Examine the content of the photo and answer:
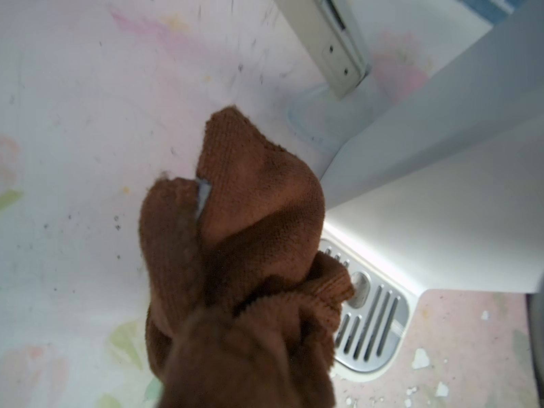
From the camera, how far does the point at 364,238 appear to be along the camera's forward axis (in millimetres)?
178

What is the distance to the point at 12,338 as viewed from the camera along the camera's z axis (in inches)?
5.00

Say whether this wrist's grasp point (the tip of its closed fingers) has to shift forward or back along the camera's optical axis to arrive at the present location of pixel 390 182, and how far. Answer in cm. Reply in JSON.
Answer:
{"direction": "forward", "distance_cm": 3.5}

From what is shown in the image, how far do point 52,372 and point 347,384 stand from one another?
0.207 metres

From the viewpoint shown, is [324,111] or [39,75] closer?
[39,75]

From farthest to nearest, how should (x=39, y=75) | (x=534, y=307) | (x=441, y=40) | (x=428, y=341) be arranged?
(x=441, y=40)
(x=534, y=307)
(x=428, y=341)
(x=39, y=75)

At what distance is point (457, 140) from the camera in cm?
9.8

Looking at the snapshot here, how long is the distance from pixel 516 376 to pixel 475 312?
0.081 m

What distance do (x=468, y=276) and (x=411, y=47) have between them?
26.9 cm

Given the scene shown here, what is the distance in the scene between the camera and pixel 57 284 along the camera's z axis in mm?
139

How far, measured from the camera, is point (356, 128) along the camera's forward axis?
24.2cm

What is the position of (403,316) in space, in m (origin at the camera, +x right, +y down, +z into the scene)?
(0.109, 0.088, 0.186)

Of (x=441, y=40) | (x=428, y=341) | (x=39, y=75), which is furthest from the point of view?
(x=441, y=40)

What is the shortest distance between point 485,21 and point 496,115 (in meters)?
0.420

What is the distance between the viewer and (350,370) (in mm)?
172

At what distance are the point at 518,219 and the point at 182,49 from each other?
0.250 m

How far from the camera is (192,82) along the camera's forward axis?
19.8 centimetres

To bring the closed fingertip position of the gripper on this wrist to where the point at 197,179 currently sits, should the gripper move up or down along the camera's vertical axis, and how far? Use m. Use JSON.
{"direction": "up", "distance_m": 0.063}

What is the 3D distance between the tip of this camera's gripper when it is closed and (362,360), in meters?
0.123

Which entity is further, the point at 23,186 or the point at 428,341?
the point at 428,341

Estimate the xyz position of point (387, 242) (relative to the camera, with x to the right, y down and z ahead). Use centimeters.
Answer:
(8.5, 2.8, 17.0)

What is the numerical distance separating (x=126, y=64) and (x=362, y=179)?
19.7 cm

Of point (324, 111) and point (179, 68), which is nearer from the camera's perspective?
point (179, 68)

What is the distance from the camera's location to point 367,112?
0.251 meters

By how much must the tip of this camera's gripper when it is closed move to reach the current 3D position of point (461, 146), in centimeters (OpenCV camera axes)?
(8.1, -7.8, 0.6)

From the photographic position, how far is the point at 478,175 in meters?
0.103

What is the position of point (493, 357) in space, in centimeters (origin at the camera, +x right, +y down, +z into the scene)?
(23.5, 15.2, 23.5)
